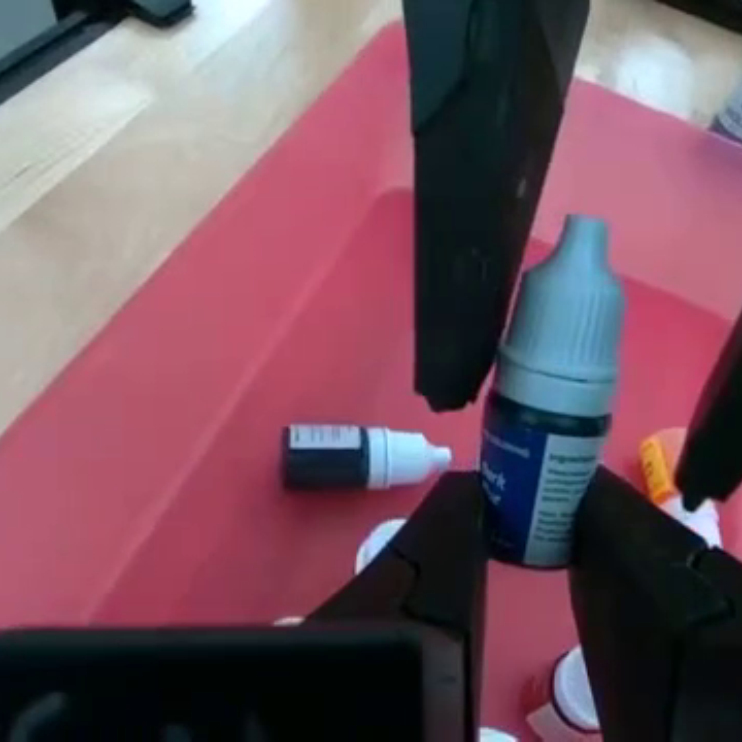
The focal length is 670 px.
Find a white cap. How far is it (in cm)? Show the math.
Position in the image: (563, 339)
Edges: (548, 411), (587, 217)
Size in pixels = √((587 − 548)² + (411 − 217)²) = 198 px
Physical size ≈ 2.4 cm
Distance from the camera = focal length × physical size ÷ size in pixels = 670 × 2.4 ÷ 198 = 8.1 cm
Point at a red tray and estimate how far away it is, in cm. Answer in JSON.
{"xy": [118, 518], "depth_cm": 16.6}
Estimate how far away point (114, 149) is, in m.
0.258
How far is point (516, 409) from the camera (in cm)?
8.3
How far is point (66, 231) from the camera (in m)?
0.229
